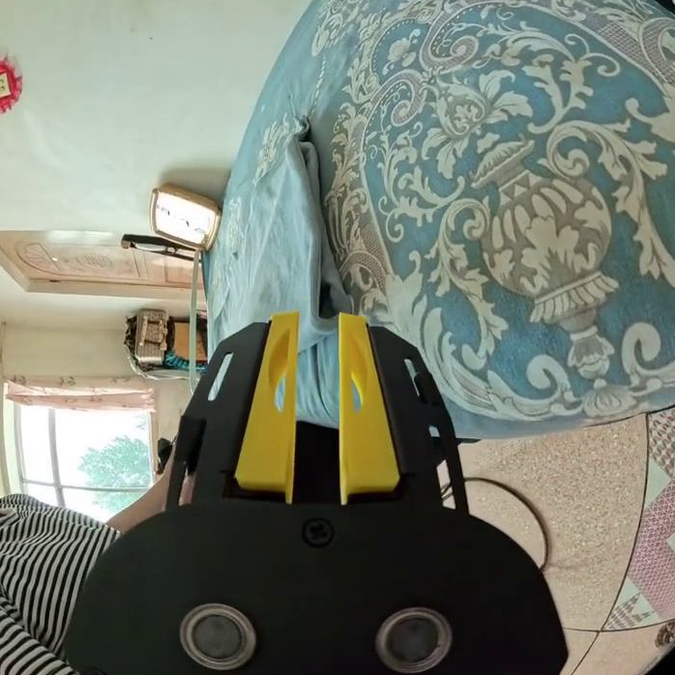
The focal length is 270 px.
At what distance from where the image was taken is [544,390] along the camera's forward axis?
12.5 cm

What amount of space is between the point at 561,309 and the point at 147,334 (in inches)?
127.77

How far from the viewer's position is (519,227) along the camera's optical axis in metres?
0.130

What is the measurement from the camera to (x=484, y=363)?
0.504 ft

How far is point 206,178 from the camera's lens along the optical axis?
113.1cm

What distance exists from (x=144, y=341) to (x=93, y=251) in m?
1.199

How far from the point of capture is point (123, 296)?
2205 mm

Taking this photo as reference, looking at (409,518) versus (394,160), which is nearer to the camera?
(409,518)

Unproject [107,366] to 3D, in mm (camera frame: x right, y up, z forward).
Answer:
(-3056, -438, 2796)

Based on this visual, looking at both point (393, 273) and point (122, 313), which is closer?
point (393, 273)

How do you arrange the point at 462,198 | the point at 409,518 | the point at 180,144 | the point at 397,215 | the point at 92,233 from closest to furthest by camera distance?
1. the point at 409,518
2. the point at 462,198
3. the point at 397,215
4. the point at 180,144
5. the point at 92,233

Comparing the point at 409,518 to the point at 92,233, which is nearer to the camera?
the point at 409,518

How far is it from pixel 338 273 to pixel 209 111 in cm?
107.8

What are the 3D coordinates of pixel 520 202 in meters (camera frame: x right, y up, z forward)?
(0.111, 0.078, 0.128)

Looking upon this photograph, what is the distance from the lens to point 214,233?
139.6cm

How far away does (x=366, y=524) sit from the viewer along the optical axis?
48 millimetres

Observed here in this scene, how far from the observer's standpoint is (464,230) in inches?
6.52

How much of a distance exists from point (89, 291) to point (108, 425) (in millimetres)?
1974

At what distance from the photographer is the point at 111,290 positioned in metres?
2.120

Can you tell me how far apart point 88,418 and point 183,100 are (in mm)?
4012

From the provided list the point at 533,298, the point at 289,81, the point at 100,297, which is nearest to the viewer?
the point at 533,298

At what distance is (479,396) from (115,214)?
1.911m

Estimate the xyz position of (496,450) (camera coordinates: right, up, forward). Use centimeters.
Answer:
(47.6, -33.7, 69.3)
